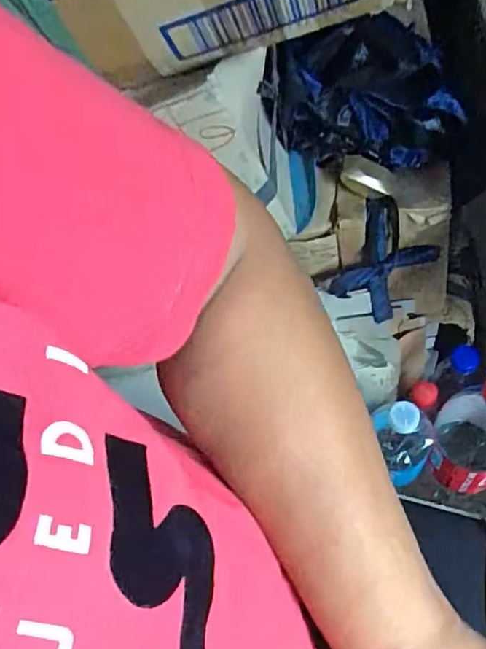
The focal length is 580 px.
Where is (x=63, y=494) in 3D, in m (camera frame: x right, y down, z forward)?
(-0.043, 0.044, 0.151)

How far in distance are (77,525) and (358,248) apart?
463 mm

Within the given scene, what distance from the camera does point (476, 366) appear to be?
2.076ft

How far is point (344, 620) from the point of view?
237 millimetres

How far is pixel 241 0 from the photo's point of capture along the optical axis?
1.388ft

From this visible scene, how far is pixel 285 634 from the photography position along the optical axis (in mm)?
236

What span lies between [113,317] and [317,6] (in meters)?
0.32

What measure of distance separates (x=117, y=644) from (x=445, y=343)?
0.59 meters

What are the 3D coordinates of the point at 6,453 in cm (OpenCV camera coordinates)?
(-5.4, 3.3, 14.8)

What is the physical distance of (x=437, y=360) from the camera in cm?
68.4

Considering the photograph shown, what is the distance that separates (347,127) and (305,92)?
0.05m

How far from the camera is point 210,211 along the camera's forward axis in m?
0.23

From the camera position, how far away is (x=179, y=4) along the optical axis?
42.0 cm

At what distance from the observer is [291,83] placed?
1.724 feet

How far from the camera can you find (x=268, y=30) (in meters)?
0.45

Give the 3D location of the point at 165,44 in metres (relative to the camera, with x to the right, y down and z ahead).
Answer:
(-0.045, -0.186, 0.454)
